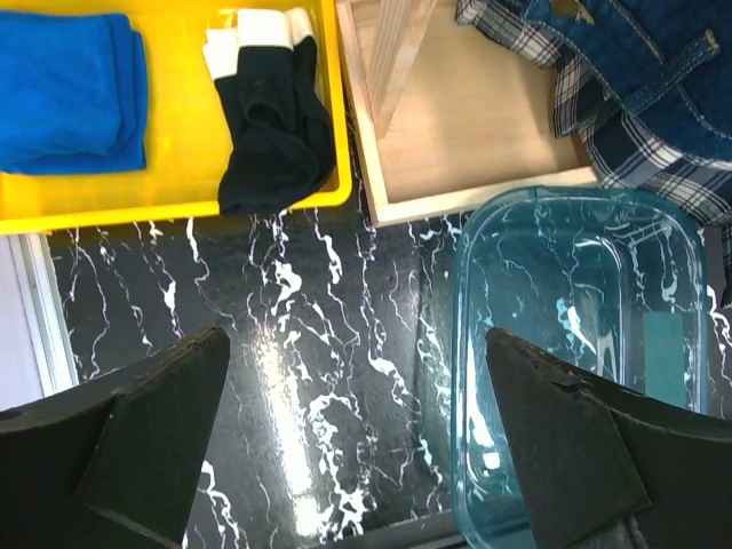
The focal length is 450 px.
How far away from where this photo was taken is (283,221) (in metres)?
0.482

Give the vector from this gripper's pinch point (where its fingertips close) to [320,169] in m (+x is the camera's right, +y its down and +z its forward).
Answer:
(-0.043, -0.124, 0.279)

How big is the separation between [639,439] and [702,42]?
9.68 inches

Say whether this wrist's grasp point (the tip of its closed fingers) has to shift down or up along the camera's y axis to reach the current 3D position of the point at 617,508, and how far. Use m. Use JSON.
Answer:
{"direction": "down", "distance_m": 0.020}

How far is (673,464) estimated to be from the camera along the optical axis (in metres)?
0.062

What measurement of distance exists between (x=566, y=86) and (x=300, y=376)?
1.371 ft

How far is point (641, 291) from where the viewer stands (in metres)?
0.491

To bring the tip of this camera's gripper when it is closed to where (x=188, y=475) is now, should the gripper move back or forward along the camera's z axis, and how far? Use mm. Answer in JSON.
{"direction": "back", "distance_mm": 39}

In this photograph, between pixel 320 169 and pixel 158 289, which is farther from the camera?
pixel 158 289

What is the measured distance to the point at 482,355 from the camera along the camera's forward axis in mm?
496

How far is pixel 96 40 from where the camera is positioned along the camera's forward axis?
0.432m

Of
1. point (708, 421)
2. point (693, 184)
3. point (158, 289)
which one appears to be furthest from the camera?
point (158, 289)

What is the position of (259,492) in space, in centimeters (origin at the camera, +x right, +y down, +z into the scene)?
(-11.7, 22.9, 47.5)

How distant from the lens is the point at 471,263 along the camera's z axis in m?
0.497

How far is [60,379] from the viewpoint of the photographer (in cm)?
46.2

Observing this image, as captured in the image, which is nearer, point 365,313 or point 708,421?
point 708,421

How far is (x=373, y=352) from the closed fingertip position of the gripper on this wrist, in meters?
0.344

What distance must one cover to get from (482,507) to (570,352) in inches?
7.78

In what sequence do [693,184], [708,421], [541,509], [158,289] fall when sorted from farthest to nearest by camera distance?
[158,289] → [693,184] → [541,509] → [708,421]

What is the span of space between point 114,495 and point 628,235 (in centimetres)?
52.2

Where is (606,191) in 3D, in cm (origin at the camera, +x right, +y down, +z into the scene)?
(23.2, -8.5, 43.0)

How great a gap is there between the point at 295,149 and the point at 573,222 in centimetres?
30.7

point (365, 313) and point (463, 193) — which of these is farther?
point (365, 313)

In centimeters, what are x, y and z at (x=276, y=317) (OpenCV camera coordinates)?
(-9.8, 4.2, 48.0)

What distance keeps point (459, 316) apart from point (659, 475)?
432 millimetres

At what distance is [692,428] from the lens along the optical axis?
6.5 cm

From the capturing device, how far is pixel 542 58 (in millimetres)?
458
